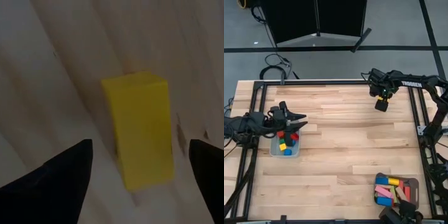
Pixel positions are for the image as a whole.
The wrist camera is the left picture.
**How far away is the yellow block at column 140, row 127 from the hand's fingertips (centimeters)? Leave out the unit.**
1.8

